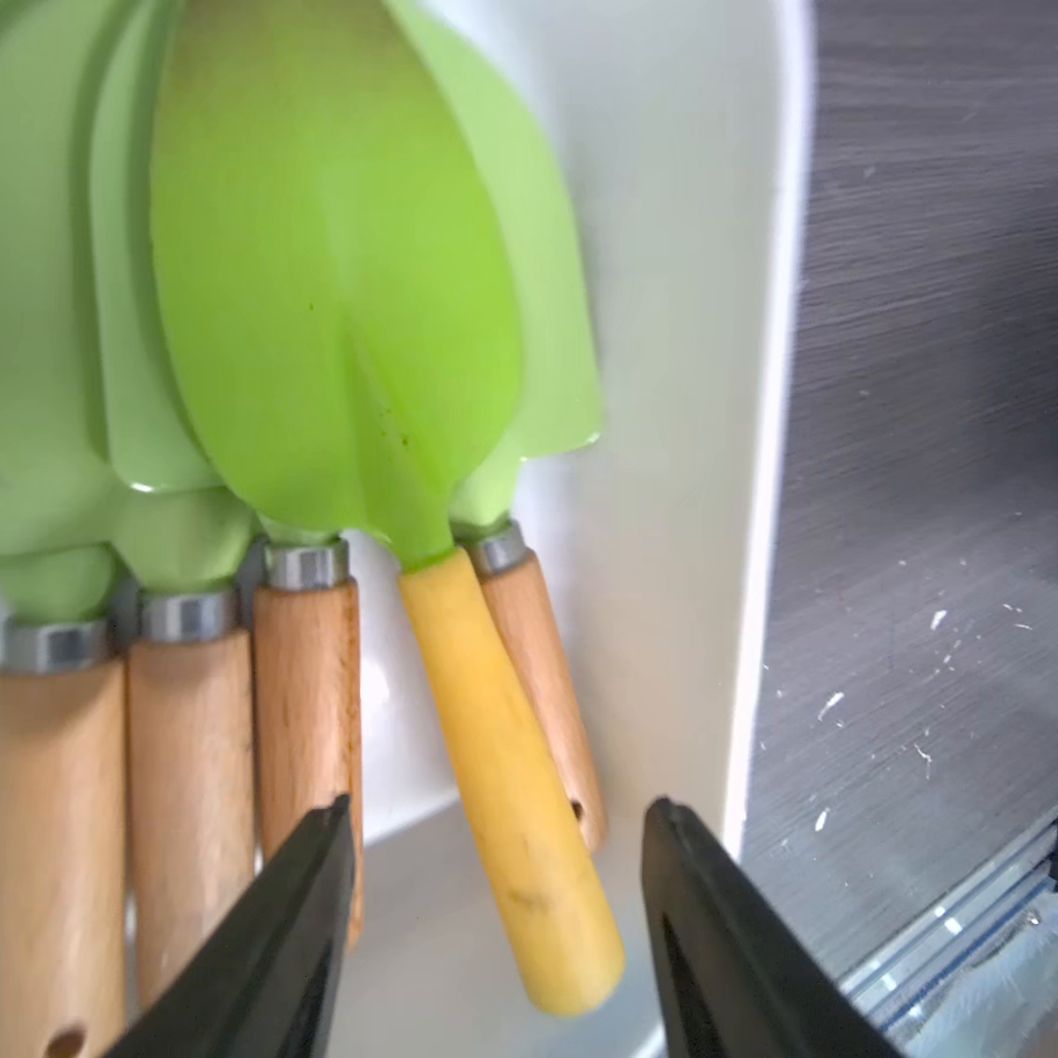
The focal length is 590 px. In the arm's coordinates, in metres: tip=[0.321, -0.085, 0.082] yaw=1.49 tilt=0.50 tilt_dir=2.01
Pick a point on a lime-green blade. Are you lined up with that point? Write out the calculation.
Lime-green blade: at (339, 310)
Spot straight below the gripper: (378, 664)
Gap right in the image ≈ -0.010 m
Gap up in the image ≈ 0.079 m
Image right, in the arm's axes = (cos(yaw), sin(yaw)) = (cos(1.49), sin(1.49)) = (0.081, 0.997)
Image up, in the arm's axes = (-sin(yaw), cos(yaw)) = (-0.997, 0.081)
Move = gap right * image right + gap up * image up = -0.010 * (0.081, 0.997) + 0.079 * (-0.997, 0.081) = (-0.080, -0.004) m
New position = tip + move = (0.321, -0.085) + (-0.080, -0.004) = (0.241, -0.089) m
Length of the move = sqrt((-0.080)^2 + (-0.004)^2) = 0.080 m
Lined up (within 0.02 m)? 0.080 >= 0.02, so no
